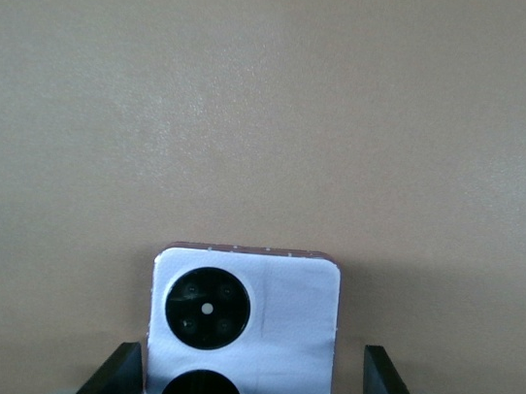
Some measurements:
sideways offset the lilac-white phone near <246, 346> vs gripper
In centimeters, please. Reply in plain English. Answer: Approximately 0.1 centimetres to the left.
